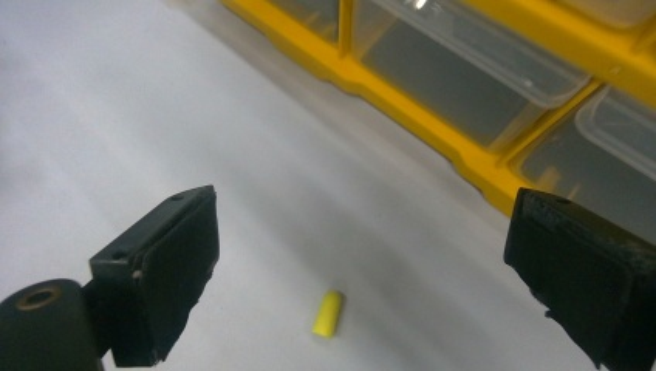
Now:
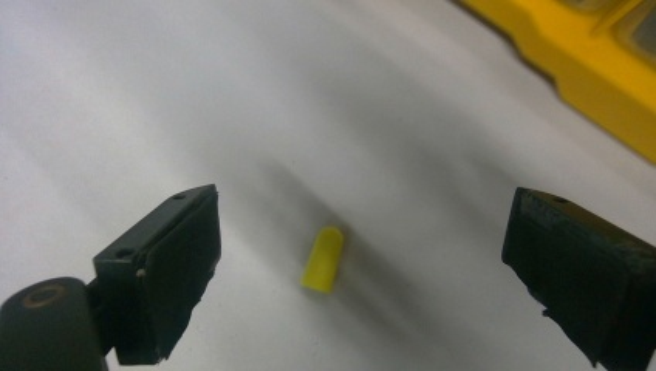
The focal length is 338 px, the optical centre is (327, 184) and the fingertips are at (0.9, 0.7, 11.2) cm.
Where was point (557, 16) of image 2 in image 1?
[474, 153]
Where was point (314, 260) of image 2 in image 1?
[321, 313]
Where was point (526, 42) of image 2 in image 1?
[460, 167]
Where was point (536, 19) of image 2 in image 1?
[462, 155]
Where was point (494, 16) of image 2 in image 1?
[438, 149]
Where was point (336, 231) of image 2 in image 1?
[335, 292]
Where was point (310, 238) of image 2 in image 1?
[317, 296]
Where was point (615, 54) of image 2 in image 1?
[510, 179]
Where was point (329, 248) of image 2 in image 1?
[330, 304]
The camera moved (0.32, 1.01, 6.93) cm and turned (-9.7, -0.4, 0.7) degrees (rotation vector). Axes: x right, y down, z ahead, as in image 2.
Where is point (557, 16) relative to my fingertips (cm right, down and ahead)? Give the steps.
Match in image 1: (474, 153)
Lens distortion: small
Without the rotation = (474, 153) rotated by (9.7, 0.4, -0.7) degrees = (481, 92)
Shift in x = 481 - 557 = -76 px
Pixels from centre = 481 - 327 = 154 px
Depth = (focal length × move right - pixels from centre × move ahead) / shift = (338 × 0.32 - 154 × 6.93) / (-76) = (108.16 - 1067.22) / (-76) = -959.06 / (-76) = 12.6 cm
Right of the camera ≈ 8.7 cm
Down from the camera ≈ -6.3 cm
Offset = (right, down, depth) - fingertips = (8.7, -6.3, 12.6) - (0.9, 0.7, 11.2) = (7.8, -7.0, 1.4) cm
Between the fingers? no
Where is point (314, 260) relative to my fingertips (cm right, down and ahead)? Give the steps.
Match in image 1: (321, 313)
Lens distortion: small, but the parallax is too slight for a reliable depth
Depth by eye ≈ 12.8 cm
Right of the camera = (x - centre x) × depth / focal length = (314 - 327) × 12.8 / 338 = -0.5 cm
Down from the camera = (y - centre y) × depth / focal length = (260 - 184) × 12.8 / 338 = 2.9 cm
Offset = (right, down, depth) - fingertips = (-0.5, 2.9, 12.8) - (0.9, 0.7, 11.2) = (-1.4, 2.2, 1.6) cm
Between the fingers? no
